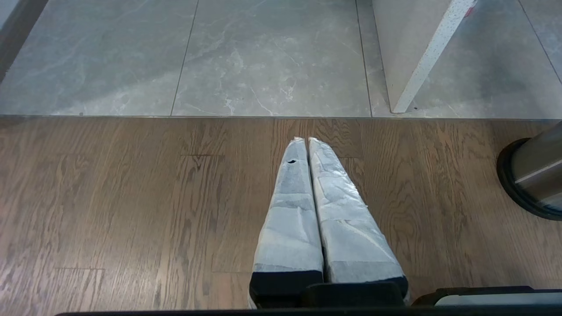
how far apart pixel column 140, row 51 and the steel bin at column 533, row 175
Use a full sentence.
The estimated distance from the steel bin at column 533, row 175 to pixel column 140, row 51 is 123.2cm.
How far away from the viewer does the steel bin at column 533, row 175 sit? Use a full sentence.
Seen from the camera, the steel bin at column 533, row 175 lies at a depth of 67.9cm.
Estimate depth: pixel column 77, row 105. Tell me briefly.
Pixel column 77, row 105 is at a depth of 89.9cm.
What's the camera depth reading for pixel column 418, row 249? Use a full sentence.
The range from the camera to pixel column 418, row 249 is 68.7cm.
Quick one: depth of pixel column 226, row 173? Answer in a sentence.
The distance from the camera to pixel column 226, row 173 comes out to 78.3cm.
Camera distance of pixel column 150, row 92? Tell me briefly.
From the lens, pixel column 150, row 92 is about 91.6cm away.
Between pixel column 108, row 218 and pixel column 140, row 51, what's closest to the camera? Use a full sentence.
Between pixel column 108, row 218 and pixel column 140, row 51, the one more in the foreground is pixel column 108, row 218.
